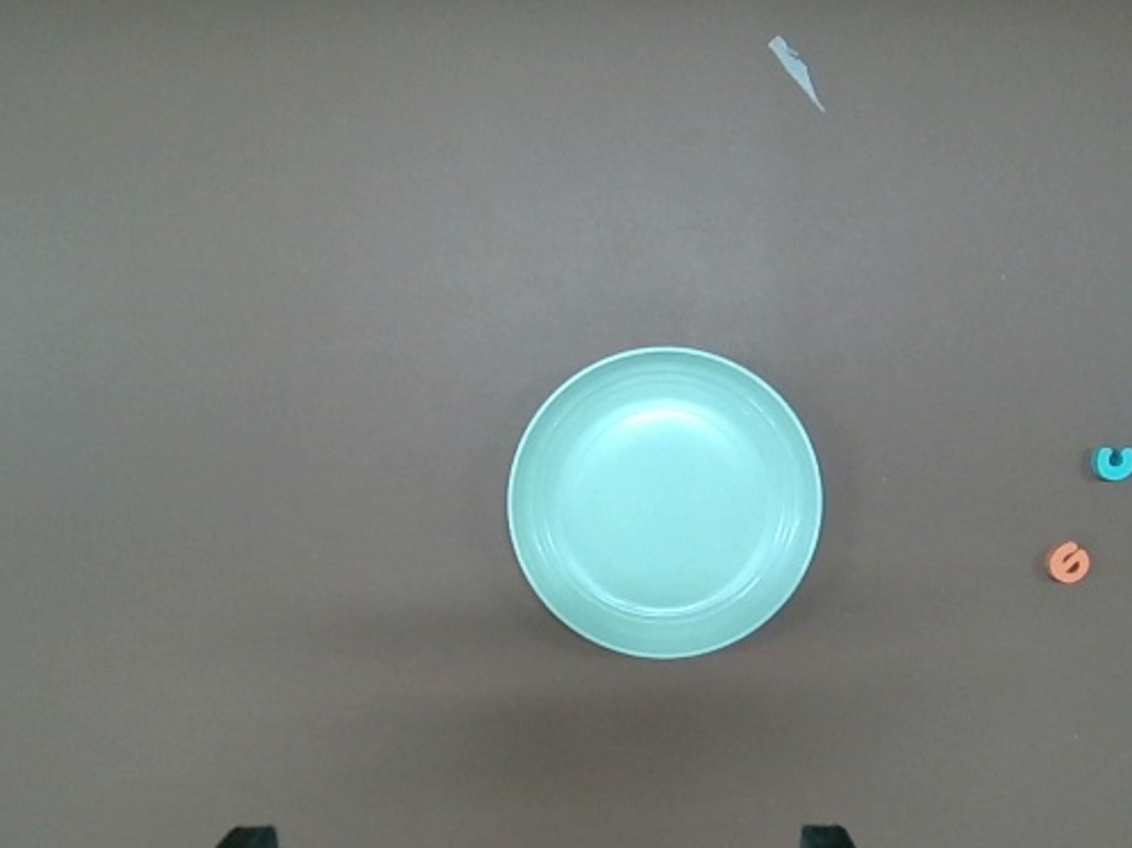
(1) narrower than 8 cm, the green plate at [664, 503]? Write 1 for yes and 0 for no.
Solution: 0
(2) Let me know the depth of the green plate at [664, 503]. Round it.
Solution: 57 cm.
